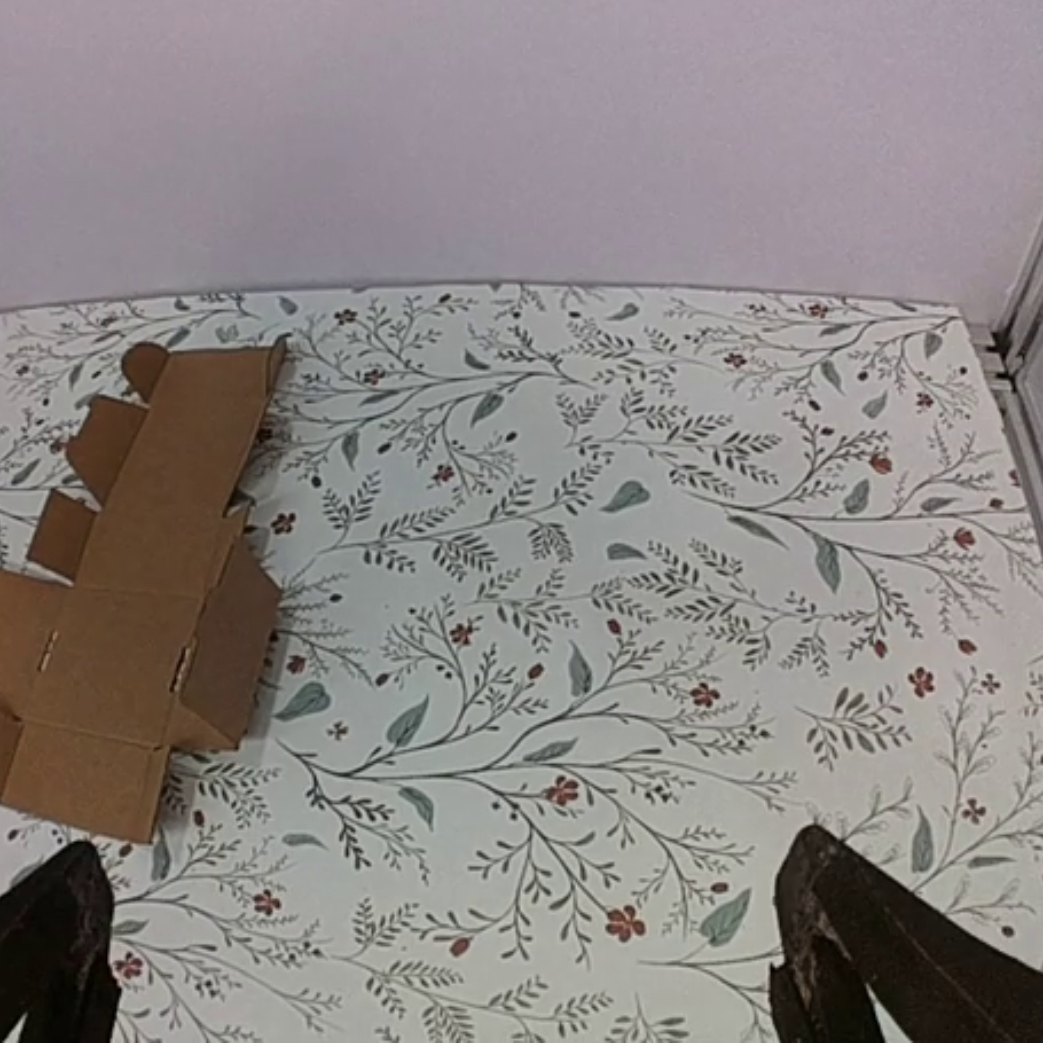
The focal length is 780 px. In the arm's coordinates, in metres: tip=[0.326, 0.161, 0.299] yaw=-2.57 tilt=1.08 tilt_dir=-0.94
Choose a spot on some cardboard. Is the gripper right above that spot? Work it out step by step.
Cardboard: at (97, 675)
Where the gripper would land: (511, 965)
Error right in the picture: about -0.247 m
Error up in the picture: about 0.166 m
Picture right, in the arm's axes = (cos(yaw), sin(yaw)) = (cos(-2.57), sin(-2.57)) = (-0.841, -0.541)
Picture up, in the arm's axes = (-sin(yaw), cos(yaw)) = (0.541, -0.841)
Move = error right * picture right + error up * picture up = -0.247 * (-0.841, -0.541) + 0.166 * (0.541, -0.841) = (0.298, -0.006) m
Target = tip + move = (0.326, 0.161) + (0.298, -0.006) = (0.624, 0.155) m
Length of the move = sqrt(0.298^2 + (-0.006)^2) = 0.298 m
Lined up (within 0.02 m)? 0.298 >= 0.02, so no
